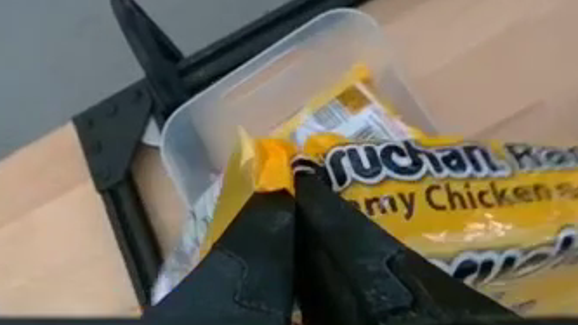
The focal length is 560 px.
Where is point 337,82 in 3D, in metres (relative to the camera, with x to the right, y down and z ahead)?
(0.032, -0.054, 0.380)

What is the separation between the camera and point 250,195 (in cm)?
9.7

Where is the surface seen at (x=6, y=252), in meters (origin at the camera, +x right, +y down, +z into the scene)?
(-0.210, 0.067, 0.408)

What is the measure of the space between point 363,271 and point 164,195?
13.11 inches

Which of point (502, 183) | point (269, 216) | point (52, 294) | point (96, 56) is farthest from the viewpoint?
point (96, 56)

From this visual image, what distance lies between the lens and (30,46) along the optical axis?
143.9 centimetres

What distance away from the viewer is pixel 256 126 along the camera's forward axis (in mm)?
387

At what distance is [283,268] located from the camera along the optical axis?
0.071 m

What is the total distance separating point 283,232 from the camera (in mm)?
81

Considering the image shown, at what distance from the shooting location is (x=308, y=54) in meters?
0.389

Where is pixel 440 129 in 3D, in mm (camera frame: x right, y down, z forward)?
(95, -22, 364)

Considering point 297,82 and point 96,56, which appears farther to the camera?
point 96,56

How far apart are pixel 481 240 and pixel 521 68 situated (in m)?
0.270

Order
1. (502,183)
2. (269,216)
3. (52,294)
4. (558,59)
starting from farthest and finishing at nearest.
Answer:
1. (52,294)
2. (558,59)
3. (502,183)
4. (269,216)

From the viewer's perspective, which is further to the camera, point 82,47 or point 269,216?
point 82,47

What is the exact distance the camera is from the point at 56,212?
0.405 meters

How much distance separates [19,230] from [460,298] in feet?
1.344

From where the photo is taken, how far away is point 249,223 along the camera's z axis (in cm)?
8.4

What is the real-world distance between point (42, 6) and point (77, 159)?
1241 millimetres

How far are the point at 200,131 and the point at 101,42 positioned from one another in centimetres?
112.9

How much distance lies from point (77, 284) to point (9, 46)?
4.233 ft

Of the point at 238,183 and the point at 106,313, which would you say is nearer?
the point at 238,183

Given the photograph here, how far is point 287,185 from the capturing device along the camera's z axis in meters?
0.102
